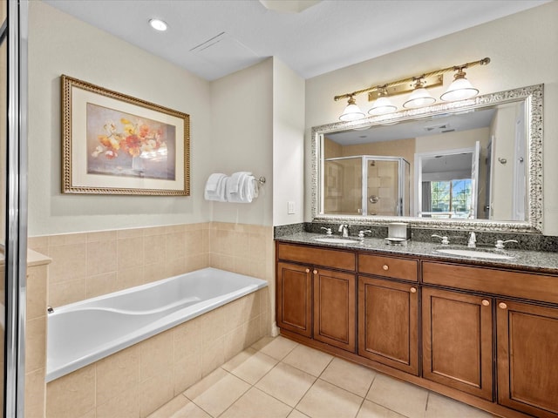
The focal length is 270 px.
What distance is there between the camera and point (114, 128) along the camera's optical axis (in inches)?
81.5

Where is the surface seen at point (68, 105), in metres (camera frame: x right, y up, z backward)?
(-1.42, 0.70, -1.82)

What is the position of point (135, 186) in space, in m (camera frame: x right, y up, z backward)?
(-1.18, 0.18, -2.21)

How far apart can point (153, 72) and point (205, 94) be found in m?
0.57

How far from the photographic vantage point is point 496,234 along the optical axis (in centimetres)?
188

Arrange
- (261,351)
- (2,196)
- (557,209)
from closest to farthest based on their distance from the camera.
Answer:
(2,196), (557,209), (261,351)

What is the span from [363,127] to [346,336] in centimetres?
176

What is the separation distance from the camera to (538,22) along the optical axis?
175cm

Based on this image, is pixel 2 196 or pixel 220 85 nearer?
pixel 2 196

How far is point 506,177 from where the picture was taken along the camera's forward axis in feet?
6.16

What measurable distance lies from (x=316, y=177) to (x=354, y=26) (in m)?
1.26

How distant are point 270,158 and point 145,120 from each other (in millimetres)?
1103

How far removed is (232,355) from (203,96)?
2.45 metres

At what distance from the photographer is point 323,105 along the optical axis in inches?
105

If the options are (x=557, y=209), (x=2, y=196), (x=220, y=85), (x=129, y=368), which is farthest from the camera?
(x=220, y=85)

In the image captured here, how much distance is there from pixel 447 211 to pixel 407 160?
0.51 m

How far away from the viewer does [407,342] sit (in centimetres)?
175

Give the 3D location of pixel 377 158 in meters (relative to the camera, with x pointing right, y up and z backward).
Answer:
(0.88, 0.45, -2.40)

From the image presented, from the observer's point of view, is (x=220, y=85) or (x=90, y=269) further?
(x=220, y=85)

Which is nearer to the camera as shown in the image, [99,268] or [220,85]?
[99,268]

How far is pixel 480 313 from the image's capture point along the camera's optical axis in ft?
4.95

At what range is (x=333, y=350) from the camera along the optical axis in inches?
82.0

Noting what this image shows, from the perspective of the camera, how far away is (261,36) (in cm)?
208
